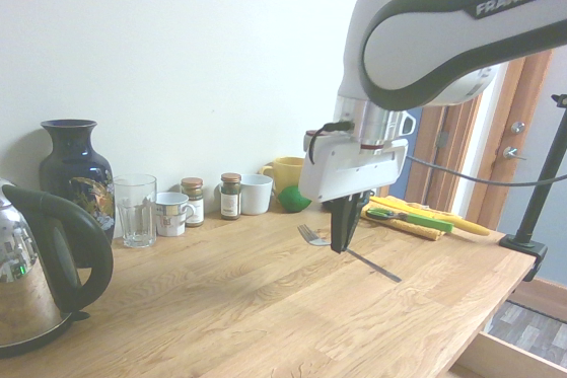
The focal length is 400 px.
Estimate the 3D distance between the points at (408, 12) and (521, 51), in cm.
10.0
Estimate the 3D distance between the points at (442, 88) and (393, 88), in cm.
4.8
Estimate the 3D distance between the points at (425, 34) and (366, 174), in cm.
23.0
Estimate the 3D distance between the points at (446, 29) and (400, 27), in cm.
4.0
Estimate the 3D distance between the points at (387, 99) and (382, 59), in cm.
3.9
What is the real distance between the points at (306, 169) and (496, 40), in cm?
23.9
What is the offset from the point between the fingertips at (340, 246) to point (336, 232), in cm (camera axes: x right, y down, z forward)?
-1.0, -2.2, -1.7
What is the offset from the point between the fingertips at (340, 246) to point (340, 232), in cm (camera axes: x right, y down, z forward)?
-0.5, -2.2, -2.4
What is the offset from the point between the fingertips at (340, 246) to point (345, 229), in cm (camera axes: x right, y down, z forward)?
0.1, -2.6, -2.9
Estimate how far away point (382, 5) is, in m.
0.450
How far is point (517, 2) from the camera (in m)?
0.307
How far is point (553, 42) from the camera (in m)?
0.305
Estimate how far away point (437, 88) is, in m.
0.368
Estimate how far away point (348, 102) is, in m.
0.503
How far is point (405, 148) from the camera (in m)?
0.592
